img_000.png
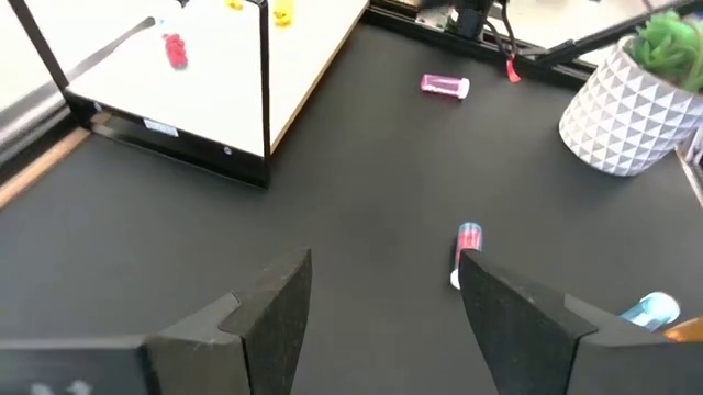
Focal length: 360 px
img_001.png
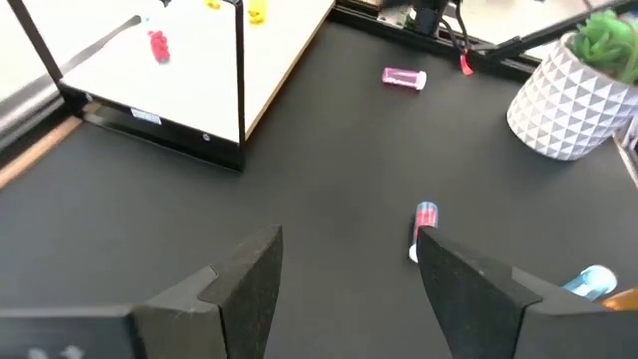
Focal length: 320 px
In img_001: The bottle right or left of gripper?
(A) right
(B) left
A

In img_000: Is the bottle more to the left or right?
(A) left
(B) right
B

